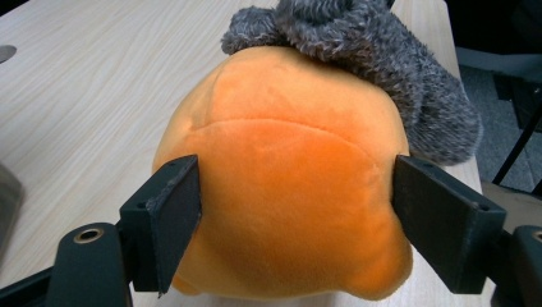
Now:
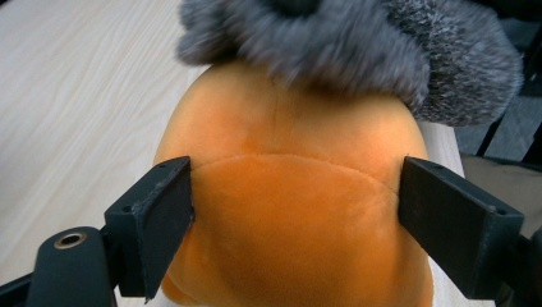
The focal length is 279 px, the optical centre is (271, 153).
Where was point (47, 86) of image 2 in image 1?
[85, 70]
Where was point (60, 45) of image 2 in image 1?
[99, 33]
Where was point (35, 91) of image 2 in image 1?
[72, 73]
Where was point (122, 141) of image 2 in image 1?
[153, 128]
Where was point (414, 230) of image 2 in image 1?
on the gripper
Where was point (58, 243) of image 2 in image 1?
on the gripper
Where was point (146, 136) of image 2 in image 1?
hidden
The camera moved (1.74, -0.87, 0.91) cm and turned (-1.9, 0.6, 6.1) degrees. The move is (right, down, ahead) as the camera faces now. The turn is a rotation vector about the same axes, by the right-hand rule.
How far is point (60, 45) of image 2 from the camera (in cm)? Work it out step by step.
Match in image 1: (99, 33)
Lens distortion: small
Corrected for the turn = (99, 33) rotated by (1.9, -0.6, -6.1) degrees = (80, 41)
Shift in x = 80 − 60 = 20 px
Pixels from centre = 80 − 271 = -191 px
Depth = (focal length × move right − pixels from centre × move ahead) ÷ shift = (279 × 1.74 − (-191) × 0.91) ÷ 20 = (485.46 − (-173.81)) ÷ 20 = 659.27 ÷ 20 = 33.0 cm
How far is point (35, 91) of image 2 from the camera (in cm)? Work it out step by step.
Match in image 1: (72, 73)
Lens distortion: small
Corrected for the turn = (72, 73) rotated by (1.9, -0.6, -6.1) degrees = (58, 84)
Shift in x = 58 − 35 = 23 px
Pixels from centre = 58 − 271 = -213 px
Depth = (focal length × move right − pixels from centre × move ahead) ÷ shift = (279 × 1.74 − (-213) × 0.91) ÷ 23 = (485.46 − (-193.83)) ÷ 23 = 679.29 ÷ 23 = 29.5 cm
